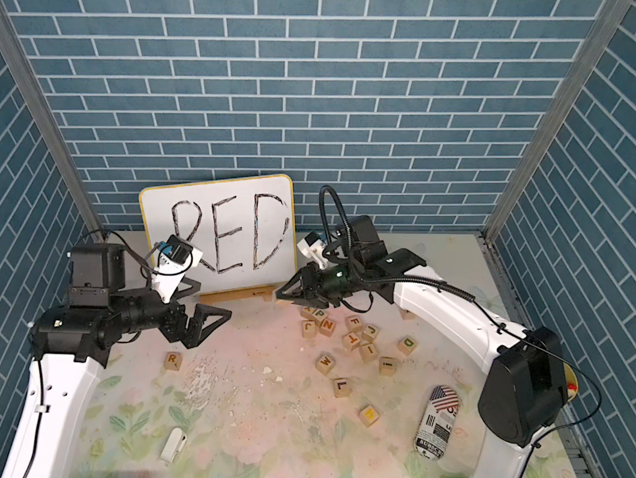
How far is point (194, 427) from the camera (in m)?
0.871
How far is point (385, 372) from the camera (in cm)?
93.9
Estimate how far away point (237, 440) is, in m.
0.855
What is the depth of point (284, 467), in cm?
81.6
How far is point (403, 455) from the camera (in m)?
0.834
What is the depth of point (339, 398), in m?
0.909
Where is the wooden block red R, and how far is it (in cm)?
(172, 360), 93.8 cm
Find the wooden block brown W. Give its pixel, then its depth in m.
(325, 361), 0.938 m
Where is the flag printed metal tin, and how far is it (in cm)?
(440, 415), 85.8 cm
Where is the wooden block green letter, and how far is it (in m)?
(406, 345), 0.970 m
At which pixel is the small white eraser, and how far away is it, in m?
(177, 438), 0.823 m
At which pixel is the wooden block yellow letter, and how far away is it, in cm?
(368, 415), 85.7 cm
